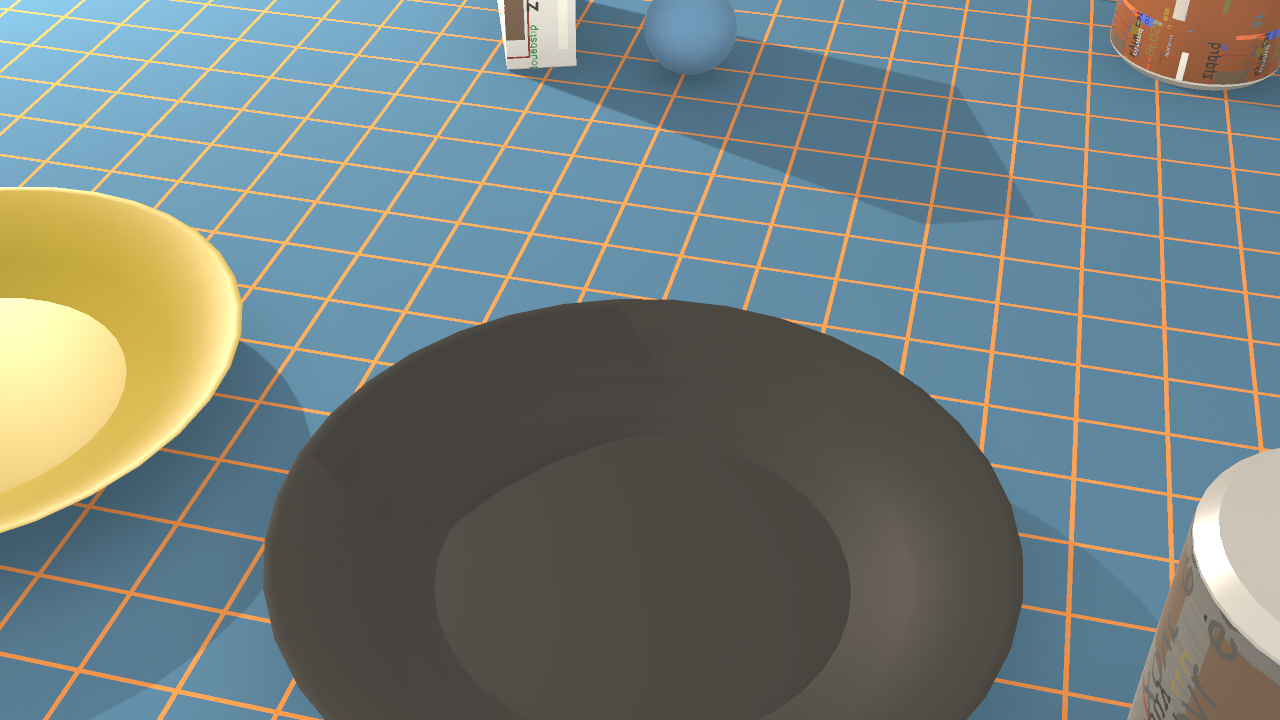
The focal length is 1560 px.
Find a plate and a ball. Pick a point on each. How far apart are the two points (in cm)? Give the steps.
Plate: at (642, 530), depth ≈ 45.5 cm
Ball: at (690, 33), depth ≈ 64.9 cm
Offset in the image plane ≈ 18.7 cm
Depth offset = 64.9 - 45.5 = 19.4 cm
Total distance = sqrt(offset in the image plane^2 + depth offset^2) = sqrt(18.7^2 + 19.4^2) = 26.9 cm
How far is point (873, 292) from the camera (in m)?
0.554
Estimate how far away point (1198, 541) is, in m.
0.310
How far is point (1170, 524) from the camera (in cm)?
46.5
